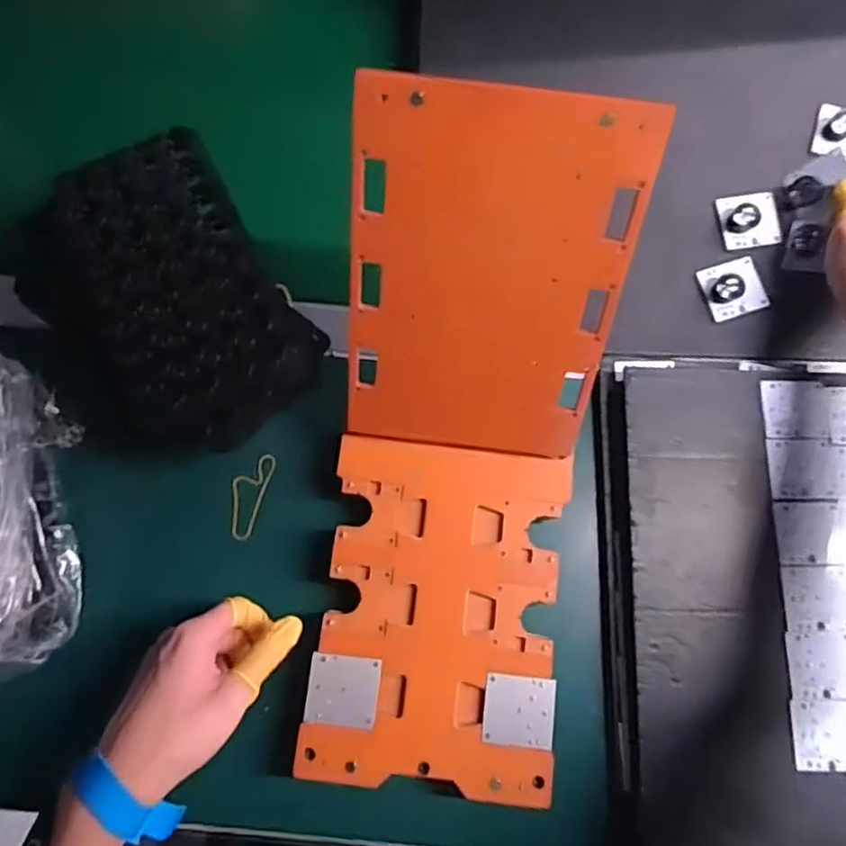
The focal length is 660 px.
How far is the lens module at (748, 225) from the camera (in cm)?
55.4
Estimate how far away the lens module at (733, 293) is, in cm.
54.8
